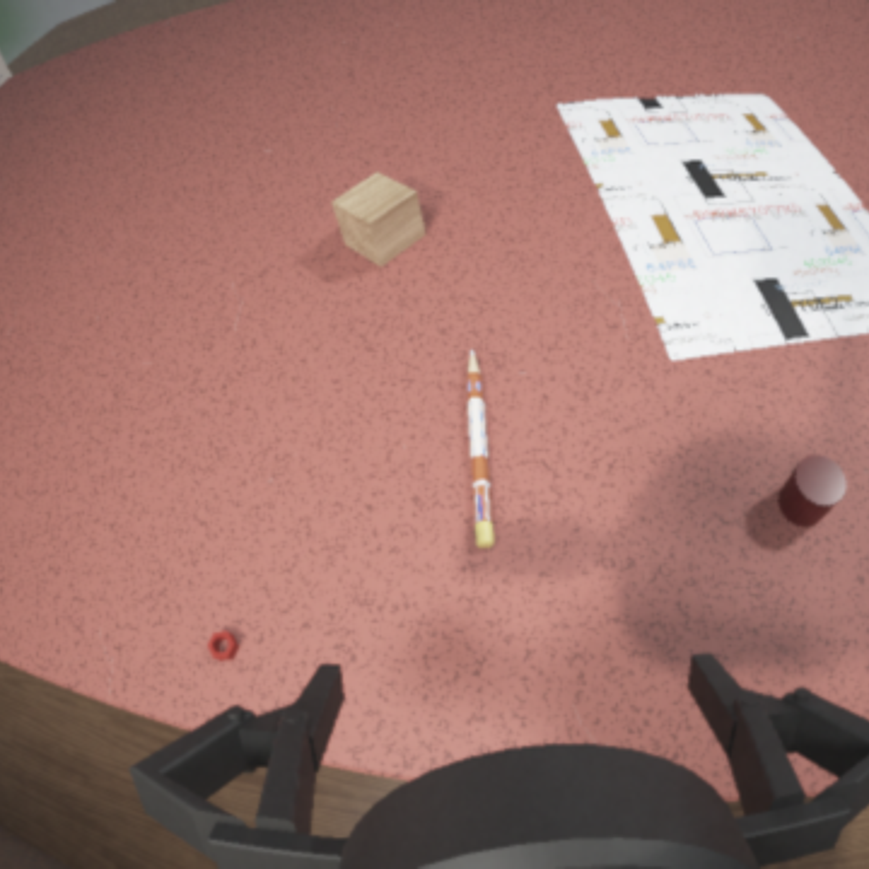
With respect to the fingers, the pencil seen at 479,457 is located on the left.
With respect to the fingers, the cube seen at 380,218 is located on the left.
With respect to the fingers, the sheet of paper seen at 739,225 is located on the right.
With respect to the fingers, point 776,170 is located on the right.
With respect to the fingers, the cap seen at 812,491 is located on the right.
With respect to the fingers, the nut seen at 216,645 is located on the left.
